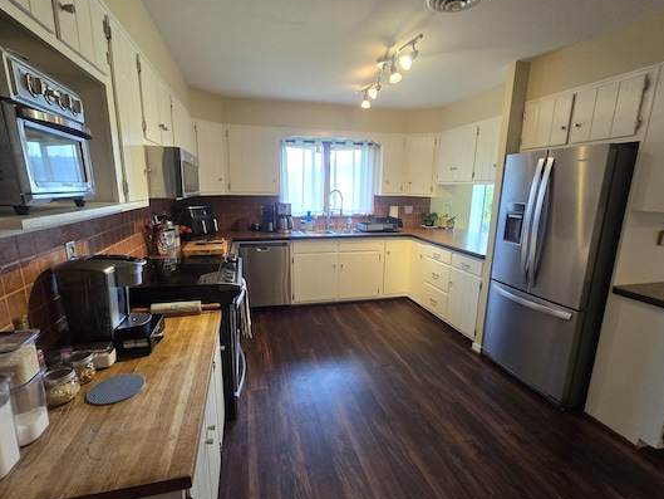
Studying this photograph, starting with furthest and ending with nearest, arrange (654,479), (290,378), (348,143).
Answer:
1. (348,143)
2. (290,378)
3. (654,479)

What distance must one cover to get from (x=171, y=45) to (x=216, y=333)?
2.28 m

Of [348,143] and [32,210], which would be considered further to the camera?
[348,143]

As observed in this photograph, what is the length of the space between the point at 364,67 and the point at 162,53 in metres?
1.58

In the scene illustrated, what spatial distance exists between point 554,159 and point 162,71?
109 inches

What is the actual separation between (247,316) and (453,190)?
10.4ft

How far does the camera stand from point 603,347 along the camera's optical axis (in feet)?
6.89

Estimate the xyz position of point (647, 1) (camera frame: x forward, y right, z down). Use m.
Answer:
(1.79, 1.67, -1.31)

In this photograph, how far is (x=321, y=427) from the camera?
6.54 ft

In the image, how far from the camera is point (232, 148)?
3901mm

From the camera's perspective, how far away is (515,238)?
2.53 metres

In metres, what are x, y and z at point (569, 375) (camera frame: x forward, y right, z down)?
(2.16, 1.60, 0.85)

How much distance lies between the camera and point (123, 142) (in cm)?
141

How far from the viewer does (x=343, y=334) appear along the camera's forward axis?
327cm

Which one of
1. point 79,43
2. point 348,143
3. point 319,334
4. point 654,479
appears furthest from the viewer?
point 348,143

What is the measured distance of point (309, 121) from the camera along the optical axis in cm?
411

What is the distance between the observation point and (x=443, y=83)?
3.23 metres

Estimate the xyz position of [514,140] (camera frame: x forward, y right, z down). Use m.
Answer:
(2.72, 1.50, -0.89)

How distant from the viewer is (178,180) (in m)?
1.98

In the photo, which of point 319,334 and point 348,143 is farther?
point 348,143

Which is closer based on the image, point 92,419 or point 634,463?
point 92,419

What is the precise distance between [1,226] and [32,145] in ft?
0.84

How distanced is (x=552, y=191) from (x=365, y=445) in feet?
6.66
